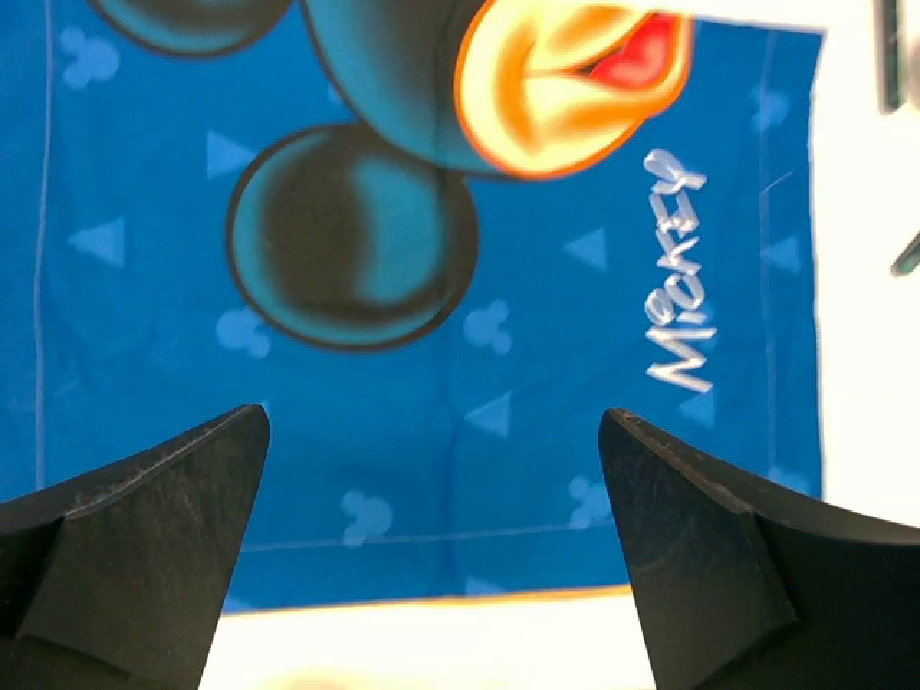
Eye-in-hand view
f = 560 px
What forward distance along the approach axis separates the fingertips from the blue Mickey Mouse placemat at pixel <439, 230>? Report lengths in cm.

Approx. 22 cm.

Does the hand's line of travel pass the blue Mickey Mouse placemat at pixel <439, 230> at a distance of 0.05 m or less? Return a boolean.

false

